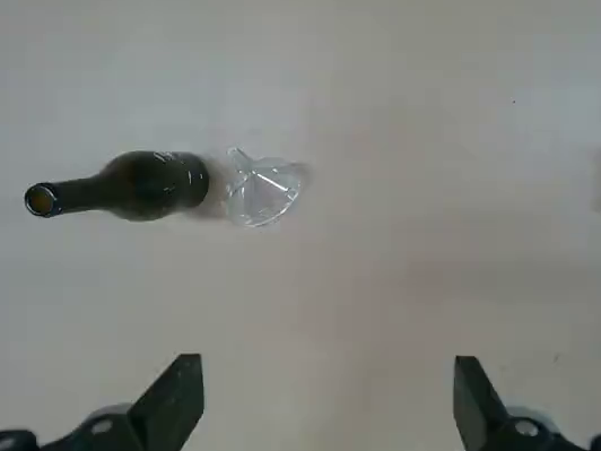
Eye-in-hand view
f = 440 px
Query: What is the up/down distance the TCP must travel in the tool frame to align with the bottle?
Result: 47 millimeters up.
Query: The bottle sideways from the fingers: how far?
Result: 232 millimeters to the left.
